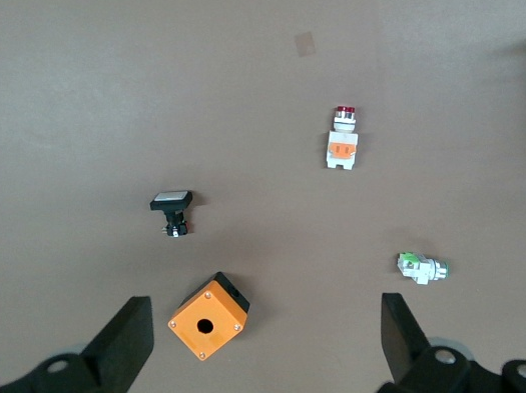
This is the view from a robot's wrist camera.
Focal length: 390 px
1. Before approaching the orange box seen at x=208, y=318, how far must I move horizontally and vertically to be lined up (m)?
0.101 metres to the left and 0.178 metres down, then it's aligned.
2. Compute the distance along the gripper's forward axis from the finger tips to the orange box seen at x=208, y=318. Report lengths in m.
Looks like 0.326 metres.
